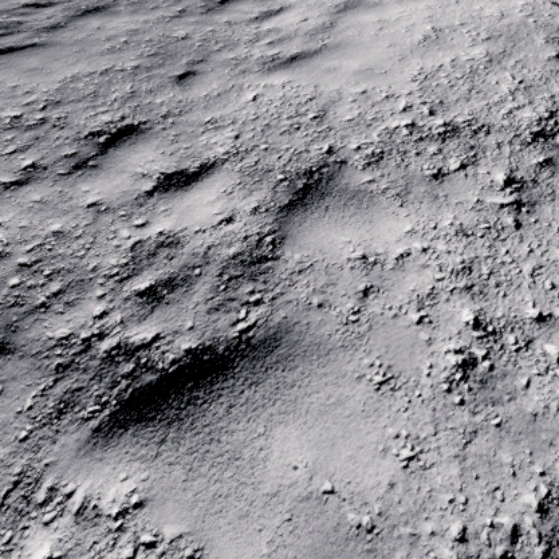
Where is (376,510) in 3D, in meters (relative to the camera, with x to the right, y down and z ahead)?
(0.42, 0.97, 2.00)

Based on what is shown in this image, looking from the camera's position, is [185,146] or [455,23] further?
[455,23]

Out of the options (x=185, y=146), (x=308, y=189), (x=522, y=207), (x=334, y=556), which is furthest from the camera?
(x=185, y=146)

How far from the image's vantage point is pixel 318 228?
10.1 feet

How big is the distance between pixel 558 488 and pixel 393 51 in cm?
440

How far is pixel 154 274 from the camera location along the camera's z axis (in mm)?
3051

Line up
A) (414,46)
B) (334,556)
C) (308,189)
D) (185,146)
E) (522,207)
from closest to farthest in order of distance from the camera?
(334,556), (522,207), (308,189), (185,146), (414,46)

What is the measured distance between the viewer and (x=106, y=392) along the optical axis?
254 centimetres

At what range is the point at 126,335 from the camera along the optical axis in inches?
108

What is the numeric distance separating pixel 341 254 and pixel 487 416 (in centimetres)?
126

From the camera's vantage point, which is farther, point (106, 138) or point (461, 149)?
point (106, 138)

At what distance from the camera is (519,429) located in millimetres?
2099

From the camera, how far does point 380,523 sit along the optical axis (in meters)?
1.97

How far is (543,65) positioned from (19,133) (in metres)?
5.36

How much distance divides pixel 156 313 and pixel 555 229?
8.71ft

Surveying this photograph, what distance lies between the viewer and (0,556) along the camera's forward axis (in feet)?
6.93

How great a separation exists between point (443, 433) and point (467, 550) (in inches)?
17.2

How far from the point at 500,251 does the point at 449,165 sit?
0.94m

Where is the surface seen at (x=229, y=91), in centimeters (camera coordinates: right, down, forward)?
(-57, -216, 465)

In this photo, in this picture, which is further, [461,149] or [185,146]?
[185,146]

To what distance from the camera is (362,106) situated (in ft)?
13.2

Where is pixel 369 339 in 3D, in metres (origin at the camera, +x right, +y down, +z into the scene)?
(0.51, 0.32, 2.49)

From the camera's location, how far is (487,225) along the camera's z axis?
9.43 feet
